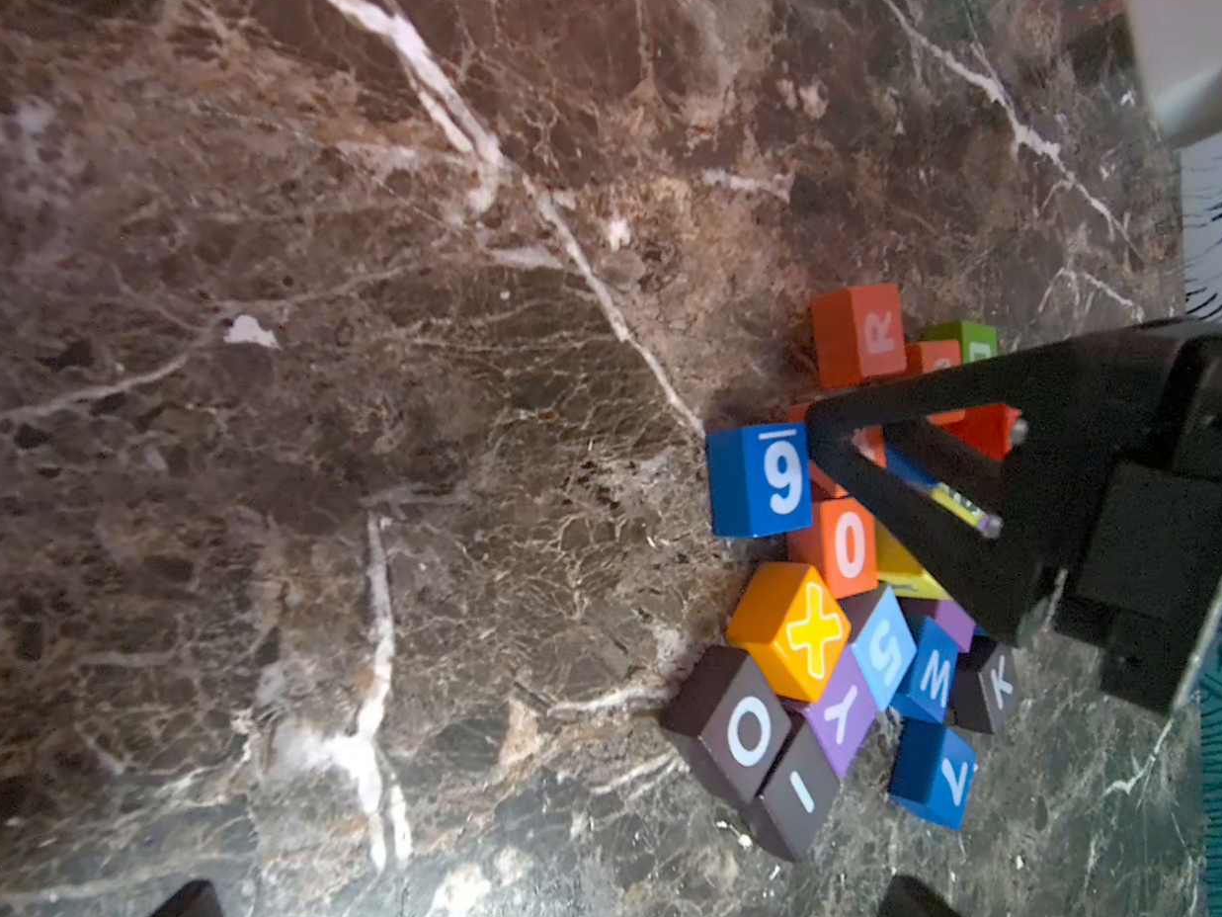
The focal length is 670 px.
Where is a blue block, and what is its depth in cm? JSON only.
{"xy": [757, 477], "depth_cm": 19.0}
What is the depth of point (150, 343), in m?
0.12
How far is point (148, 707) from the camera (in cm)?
11.9
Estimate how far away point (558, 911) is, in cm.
16.9
